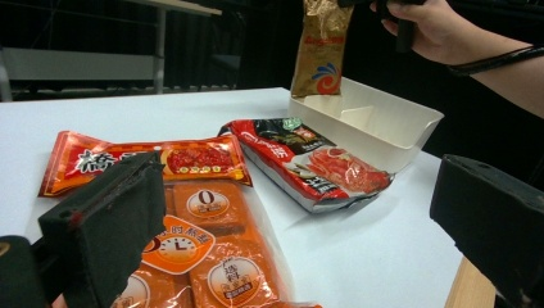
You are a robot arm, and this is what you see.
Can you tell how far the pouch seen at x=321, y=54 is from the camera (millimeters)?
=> That's 459 millimeters.
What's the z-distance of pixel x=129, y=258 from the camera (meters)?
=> Roughly 0.069 meters from the viewpoint.
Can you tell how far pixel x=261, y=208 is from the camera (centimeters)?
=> That's 26.8 centimeters.
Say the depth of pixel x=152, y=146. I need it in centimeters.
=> About 31.7 centimeters from the camera.
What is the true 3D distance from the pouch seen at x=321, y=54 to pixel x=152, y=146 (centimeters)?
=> Estimated: 30.2 centimeters.
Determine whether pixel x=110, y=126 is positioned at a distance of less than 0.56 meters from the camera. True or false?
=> true
